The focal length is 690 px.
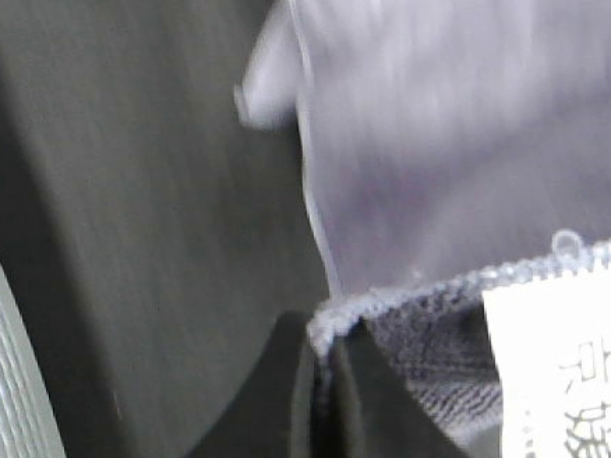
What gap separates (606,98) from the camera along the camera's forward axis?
1.153 ft

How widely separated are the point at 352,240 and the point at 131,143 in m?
0.126

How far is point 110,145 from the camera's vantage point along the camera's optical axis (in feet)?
1.181

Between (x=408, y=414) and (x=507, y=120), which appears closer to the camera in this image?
(x=408, y=414)

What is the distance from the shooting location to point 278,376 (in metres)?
0.095

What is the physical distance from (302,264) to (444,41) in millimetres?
139

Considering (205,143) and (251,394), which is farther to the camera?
(205,143)

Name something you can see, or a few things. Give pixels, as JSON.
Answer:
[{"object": "white sewn-in label", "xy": [583, 408]}]

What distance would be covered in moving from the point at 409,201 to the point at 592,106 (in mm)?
106

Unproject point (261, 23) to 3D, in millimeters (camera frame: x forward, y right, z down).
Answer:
(360, -23, -109)

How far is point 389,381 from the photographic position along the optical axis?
0.307 ft

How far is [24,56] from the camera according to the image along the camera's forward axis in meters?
0.357

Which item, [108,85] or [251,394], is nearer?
[251,394]

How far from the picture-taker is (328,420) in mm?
98

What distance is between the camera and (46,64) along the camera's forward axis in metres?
0.357

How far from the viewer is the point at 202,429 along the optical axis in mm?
367

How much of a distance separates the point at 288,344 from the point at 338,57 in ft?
0.908

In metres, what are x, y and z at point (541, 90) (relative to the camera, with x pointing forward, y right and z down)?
(0.354, 0.123, -0.072)
